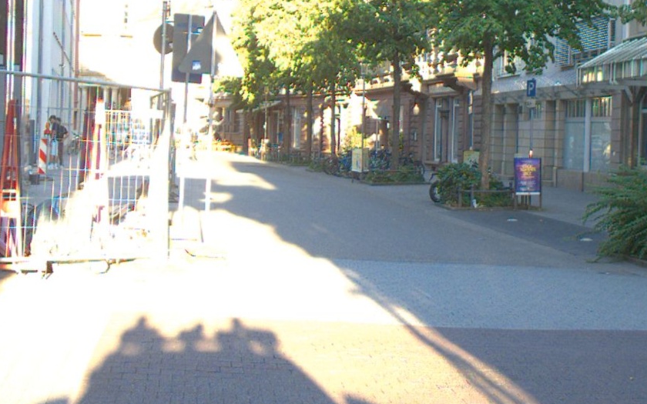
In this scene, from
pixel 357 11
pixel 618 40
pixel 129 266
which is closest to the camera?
pixel 129 266

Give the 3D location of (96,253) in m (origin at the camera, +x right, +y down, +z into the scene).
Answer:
(-2.49, 0.54, 13.66)

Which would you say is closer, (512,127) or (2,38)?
(2,38)

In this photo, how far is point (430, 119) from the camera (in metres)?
61.5

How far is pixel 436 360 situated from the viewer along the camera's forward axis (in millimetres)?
9077

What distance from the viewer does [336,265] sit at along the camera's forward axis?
1644 cm

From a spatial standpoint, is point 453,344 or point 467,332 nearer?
point 453,344

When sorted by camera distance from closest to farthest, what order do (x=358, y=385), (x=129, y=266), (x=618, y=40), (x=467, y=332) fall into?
(x=358, y=385), (x=467, y=332), (x=129, y=266), (x=618, y=40)

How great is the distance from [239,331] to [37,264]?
360 centimetres

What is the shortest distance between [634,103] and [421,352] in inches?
1098

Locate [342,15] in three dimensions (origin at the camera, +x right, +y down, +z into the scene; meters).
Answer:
(0.66, -6.32, 43.97)

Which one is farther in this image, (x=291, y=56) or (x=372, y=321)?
(x=291, y=56)

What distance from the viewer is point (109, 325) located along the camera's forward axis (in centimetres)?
999

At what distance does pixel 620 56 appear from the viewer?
33443 mm

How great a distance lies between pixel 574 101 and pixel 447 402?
117ft

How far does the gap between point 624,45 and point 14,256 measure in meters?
25.5

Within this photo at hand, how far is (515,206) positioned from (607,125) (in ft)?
27.6

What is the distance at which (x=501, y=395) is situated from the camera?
7.98 m

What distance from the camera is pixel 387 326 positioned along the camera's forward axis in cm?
1090

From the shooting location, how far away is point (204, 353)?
891cm

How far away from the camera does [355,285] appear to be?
14.0 metres

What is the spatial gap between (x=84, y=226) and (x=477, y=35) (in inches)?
691

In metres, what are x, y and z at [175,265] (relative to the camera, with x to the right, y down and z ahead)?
(-1.67, 0.69, 14.11)
